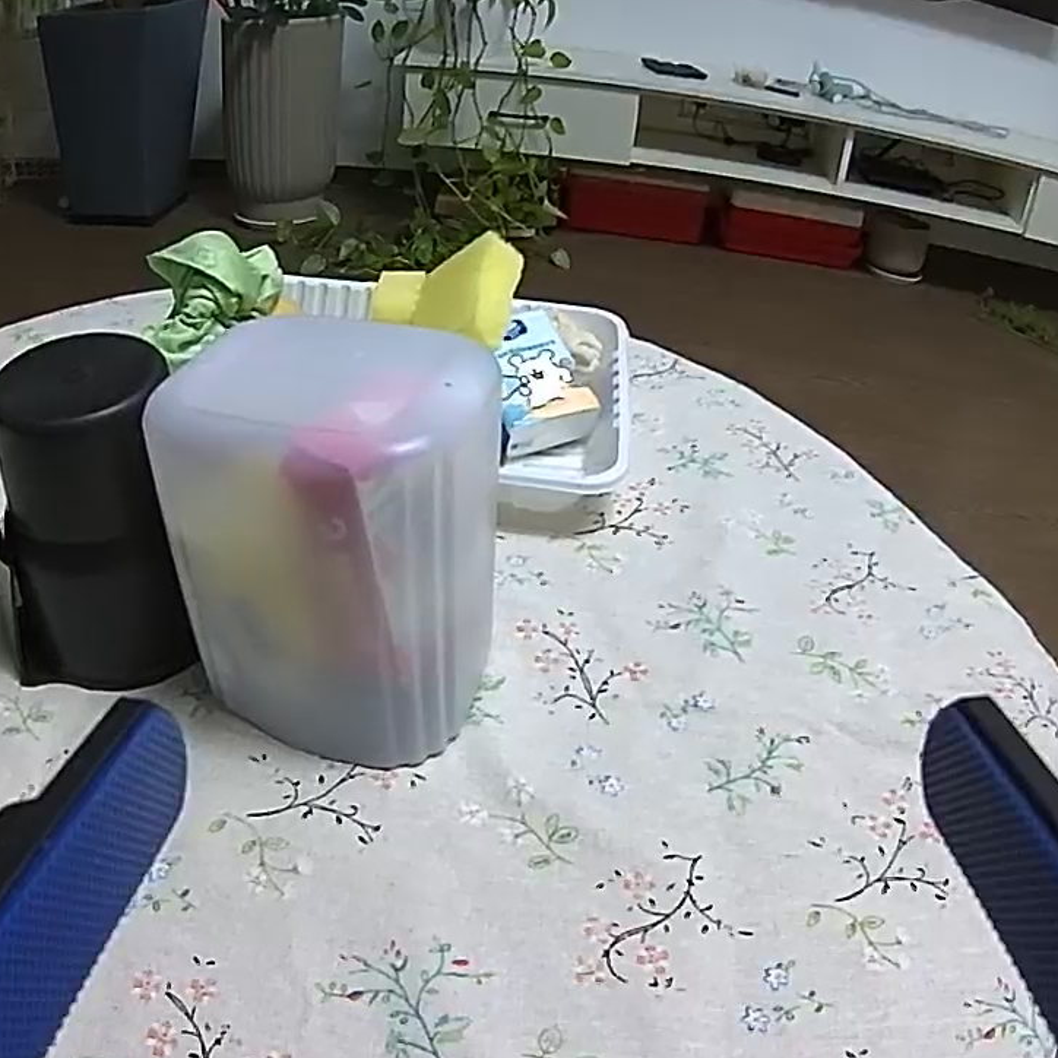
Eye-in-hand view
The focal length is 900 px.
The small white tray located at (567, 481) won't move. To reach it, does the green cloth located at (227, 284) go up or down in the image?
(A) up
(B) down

B

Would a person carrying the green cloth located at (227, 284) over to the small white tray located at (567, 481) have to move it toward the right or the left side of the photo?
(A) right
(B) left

A

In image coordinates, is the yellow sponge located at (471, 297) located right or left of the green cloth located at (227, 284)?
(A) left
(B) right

B

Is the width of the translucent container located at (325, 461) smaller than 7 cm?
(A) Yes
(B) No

B

